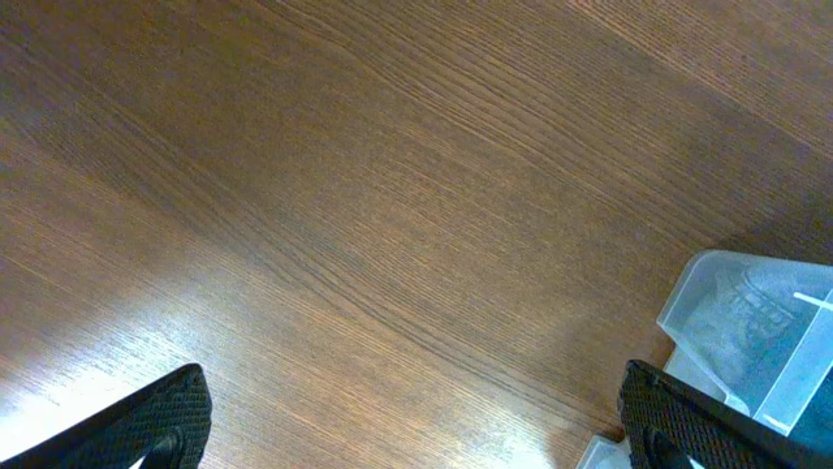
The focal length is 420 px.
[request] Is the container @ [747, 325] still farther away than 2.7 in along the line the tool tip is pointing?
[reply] Yes.
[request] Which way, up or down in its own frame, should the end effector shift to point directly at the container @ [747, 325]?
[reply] Down.
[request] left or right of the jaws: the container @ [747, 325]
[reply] Right.
